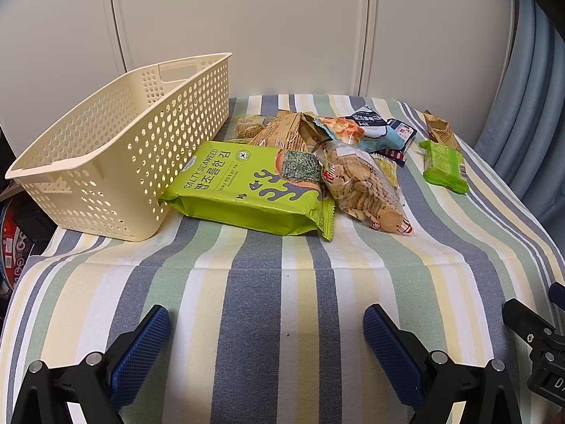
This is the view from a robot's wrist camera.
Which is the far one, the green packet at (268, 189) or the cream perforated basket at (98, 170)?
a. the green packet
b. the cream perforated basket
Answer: a
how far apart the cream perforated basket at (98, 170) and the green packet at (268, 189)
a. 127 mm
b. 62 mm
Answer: a
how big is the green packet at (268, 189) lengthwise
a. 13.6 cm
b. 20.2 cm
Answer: a
